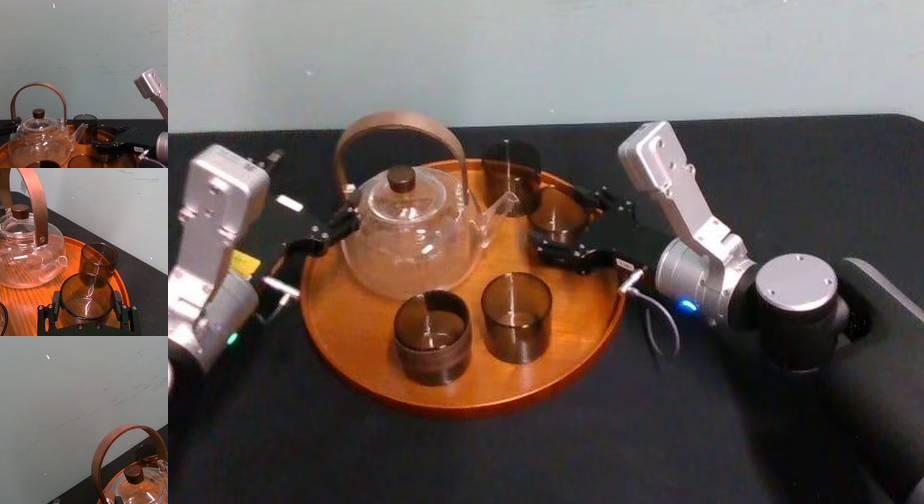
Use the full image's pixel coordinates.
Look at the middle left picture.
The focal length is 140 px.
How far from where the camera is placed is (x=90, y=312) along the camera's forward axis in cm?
18.7

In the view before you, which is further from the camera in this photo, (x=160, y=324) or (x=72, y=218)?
(x=72, y=218)

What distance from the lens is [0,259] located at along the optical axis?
201 mm

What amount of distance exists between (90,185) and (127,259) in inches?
9.36

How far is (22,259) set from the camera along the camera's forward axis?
201 mm

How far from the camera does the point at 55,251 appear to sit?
22.4 cm

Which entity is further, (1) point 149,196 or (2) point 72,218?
(2) point 72,218

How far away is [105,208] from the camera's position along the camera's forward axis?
390 mm

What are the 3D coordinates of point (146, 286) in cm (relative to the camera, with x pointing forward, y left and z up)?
(28.3, -12.9, -7.2)

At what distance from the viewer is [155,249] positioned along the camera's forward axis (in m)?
0.332

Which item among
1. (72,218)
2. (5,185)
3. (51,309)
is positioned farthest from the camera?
(72,218)

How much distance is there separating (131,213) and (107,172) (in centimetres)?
11.9

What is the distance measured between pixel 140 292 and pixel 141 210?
0.185 m

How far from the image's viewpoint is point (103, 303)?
0.618 ft

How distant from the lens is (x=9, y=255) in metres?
0.200

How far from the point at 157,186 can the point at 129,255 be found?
0.170 m

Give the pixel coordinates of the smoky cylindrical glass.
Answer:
[87,295]

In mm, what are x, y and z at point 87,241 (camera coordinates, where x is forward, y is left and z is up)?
(398, -10, 30)
